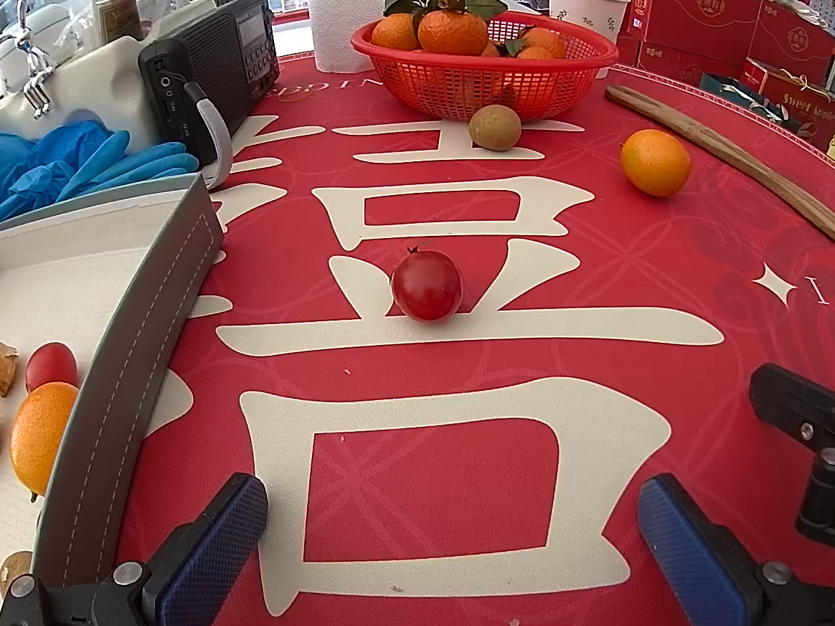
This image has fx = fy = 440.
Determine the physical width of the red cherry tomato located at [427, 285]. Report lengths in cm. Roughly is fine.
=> around 2 cm
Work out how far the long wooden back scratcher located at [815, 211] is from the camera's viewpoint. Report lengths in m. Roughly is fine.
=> around 0.19 m
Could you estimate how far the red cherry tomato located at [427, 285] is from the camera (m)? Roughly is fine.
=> around 0.13 m
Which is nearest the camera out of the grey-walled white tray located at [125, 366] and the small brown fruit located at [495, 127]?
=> the grey-walled white tray
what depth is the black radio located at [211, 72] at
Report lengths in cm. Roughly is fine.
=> around 20 cm
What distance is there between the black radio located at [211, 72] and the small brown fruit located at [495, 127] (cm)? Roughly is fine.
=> around 17 cm
